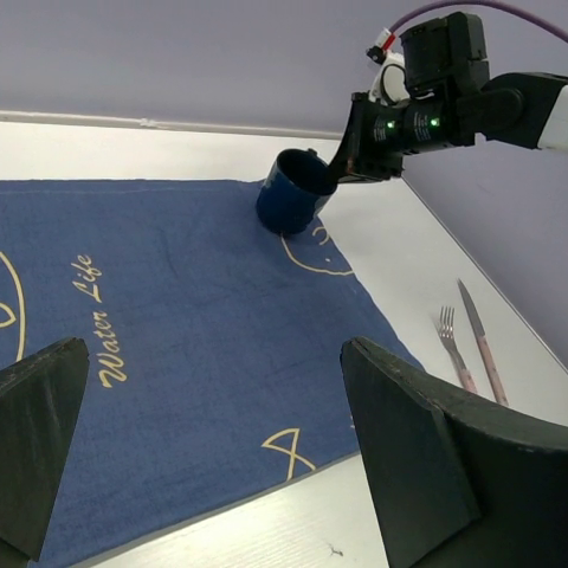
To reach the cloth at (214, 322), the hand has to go left.
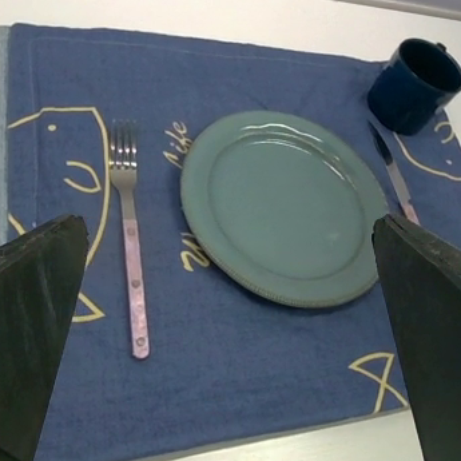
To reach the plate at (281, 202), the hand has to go right.
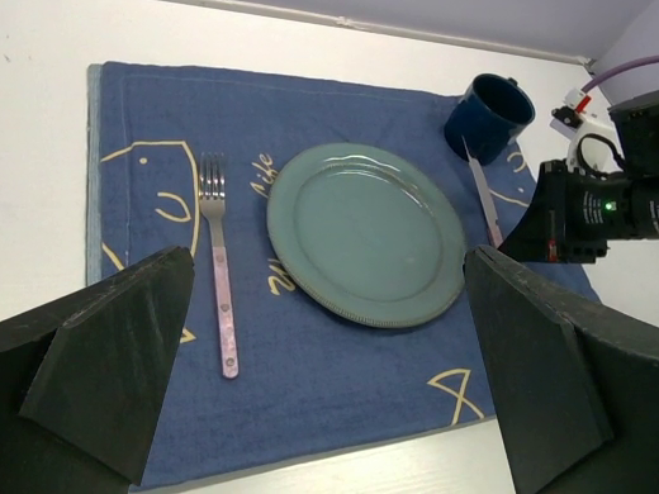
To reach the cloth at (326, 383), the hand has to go left.
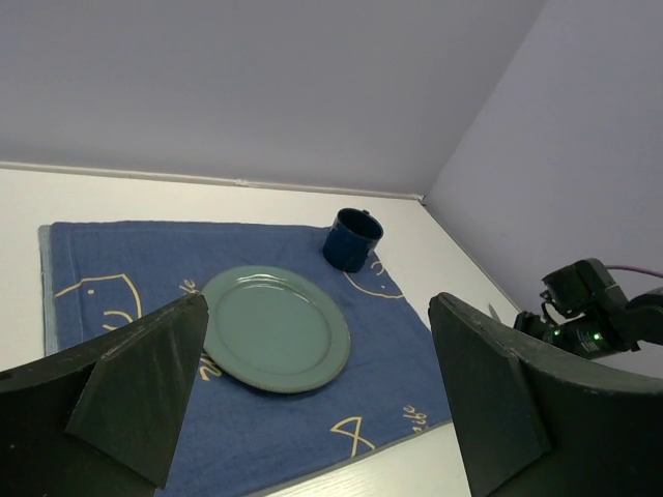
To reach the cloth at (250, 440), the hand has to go left.
